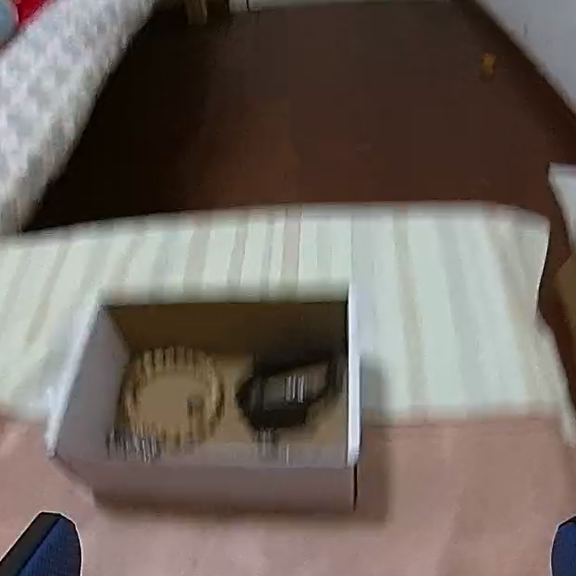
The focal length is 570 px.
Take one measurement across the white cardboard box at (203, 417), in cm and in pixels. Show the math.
Physical size ≈ 13.8 cm
Opposite edges: (203, 300), (203, 508)
Size in pixels = 508 - 300 = 208 px
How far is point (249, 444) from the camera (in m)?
0.378
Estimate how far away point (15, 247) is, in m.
0.525
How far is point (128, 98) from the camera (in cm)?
160.0
